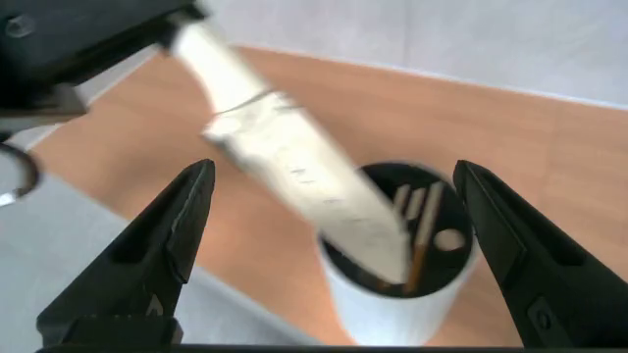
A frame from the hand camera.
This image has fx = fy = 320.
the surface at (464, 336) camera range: 419 millimetres
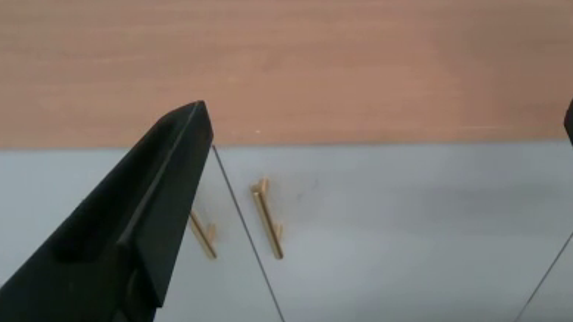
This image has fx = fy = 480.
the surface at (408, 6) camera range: 529 millimetres
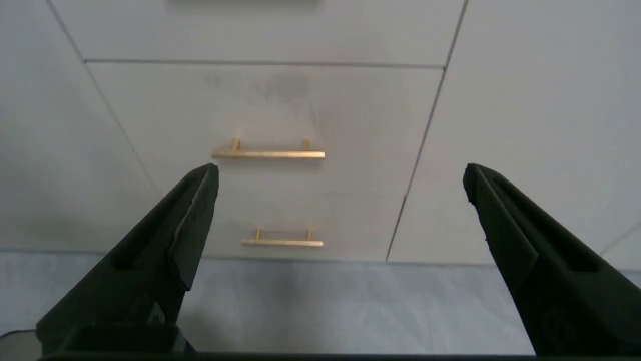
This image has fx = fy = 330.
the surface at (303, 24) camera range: 363 millimetres
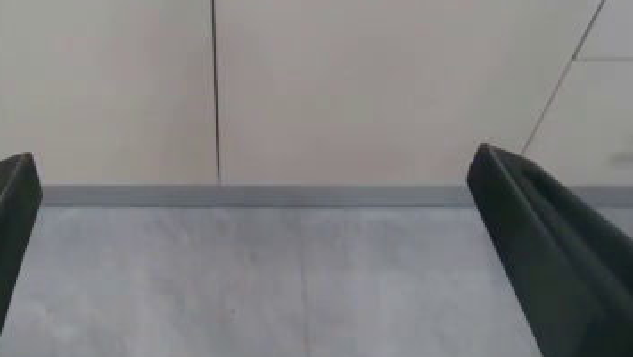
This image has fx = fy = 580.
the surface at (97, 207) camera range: 976 millimetres
